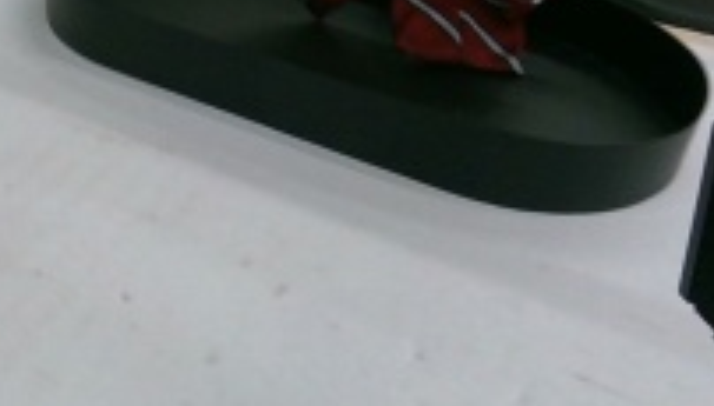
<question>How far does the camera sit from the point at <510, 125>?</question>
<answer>Approximately 32.5 centimeters.</answer>
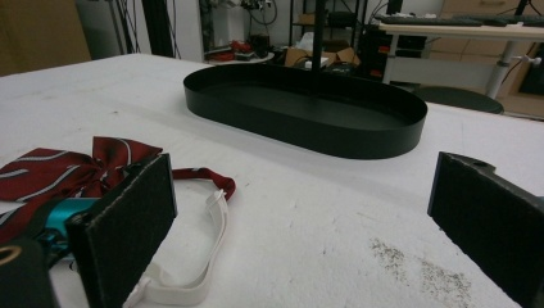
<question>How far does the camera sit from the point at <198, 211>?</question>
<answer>Approximately 19.1 centimeters.</answer>
